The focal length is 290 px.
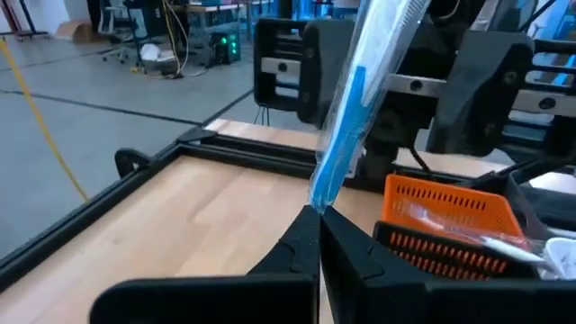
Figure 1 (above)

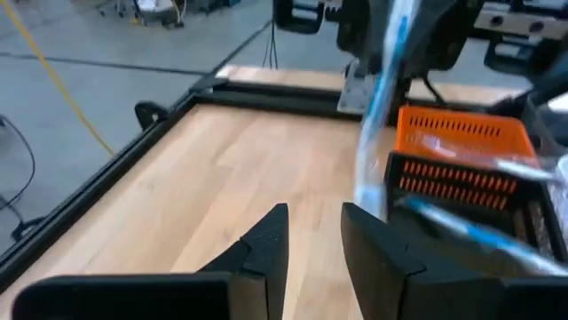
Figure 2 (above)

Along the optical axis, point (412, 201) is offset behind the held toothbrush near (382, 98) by 0.20 m.
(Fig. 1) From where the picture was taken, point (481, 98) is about 0.14 m away.
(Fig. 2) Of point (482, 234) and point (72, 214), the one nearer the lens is point (482, 234).
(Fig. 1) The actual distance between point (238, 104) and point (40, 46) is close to 4.67 m.
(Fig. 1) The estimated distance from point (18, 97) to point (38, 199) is 2.25 m.
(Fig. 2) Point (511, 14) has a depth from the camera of 0.16 m.
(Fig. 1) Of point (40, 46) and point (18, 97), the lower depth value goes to point (18, 97).
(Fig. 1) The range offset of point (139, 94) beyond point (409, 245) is 3.09 m.
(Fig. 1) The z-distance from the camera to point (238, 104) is 3.18 m.
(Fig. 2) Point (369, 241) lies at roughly 0.08 m from the camera.
